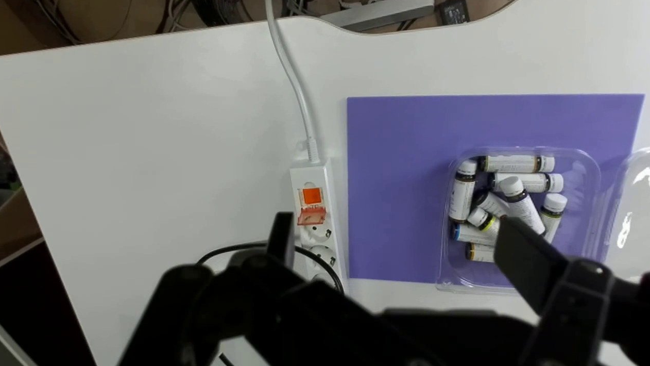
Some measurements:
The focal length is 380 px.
Question: What distance separates the point at 171,72 from the point at 592,31 (inches)? Roughly is fine. Return JSON.
Answer: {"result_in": 19}

Question: Which is nearer in depth, the point at 536,187 or the point at 65,116? Return JSON.
Answer: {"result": "point at 536,187"}

Question: Quick one: depth of the purple mat at 396,188 (inches)? Roughly is fine. Return JSON.
Answer: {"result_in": 19}

Question: depth of the point at 573,219
Give it in inches. Roughly is fine. Return JSON.
Answer: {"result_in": 18}

